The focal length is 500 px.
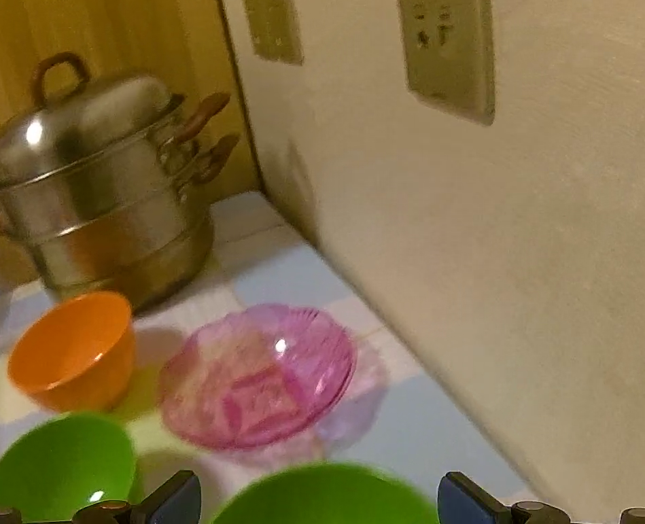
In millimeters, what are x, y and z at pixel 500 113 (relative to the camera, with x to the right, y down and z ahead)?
(96, -84, 259)

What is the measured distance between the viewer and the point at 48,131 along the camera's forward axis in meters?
0.49

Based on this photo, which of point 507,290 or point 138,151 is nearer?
point 507,290

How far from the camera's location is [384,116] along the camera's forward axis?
0.39 m

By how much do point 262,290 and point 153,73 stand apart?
40.1cm

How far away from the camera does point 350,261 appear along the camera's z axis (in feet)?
1.92

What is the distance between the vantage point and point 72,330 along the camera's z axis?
1.699ft

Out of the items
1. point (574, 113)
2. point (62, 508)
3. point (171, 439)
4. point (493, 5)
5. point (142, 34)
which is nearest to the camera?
point (574, 113)

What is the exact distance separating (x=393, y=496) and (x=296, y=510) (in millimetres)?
64

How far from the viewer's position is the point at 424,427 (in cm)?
39.3

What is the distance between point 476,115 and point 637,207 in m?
0.12

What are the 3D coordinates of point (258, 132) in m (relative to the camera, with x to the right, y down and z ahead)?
(-0.100, -0.208, 0.790)

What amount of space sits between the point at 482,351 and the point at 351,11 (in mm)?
281

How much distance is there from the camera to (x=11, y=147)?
1.645ft

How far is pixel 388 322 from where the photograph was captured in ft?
1.74

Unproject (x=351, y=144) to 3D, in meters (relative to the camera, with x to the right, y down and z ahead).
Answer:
(0.027, -0.112, 0.472)

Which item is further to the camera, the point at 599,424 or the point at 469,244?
the point at 469,244

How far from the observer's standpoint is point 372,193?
465mm

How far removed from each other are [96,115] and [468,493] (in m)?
0.54

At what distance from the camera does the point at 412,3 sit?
28.3 cm

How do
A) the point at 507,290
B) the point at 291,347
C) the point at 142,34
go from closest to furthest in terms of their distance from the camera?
the point at 507,290 < the point at 291,347 < the point at 142,34

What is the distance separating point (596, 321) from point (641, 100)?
11.9 centimetres

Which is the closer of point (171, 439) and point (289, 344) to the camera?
point (171, 439)
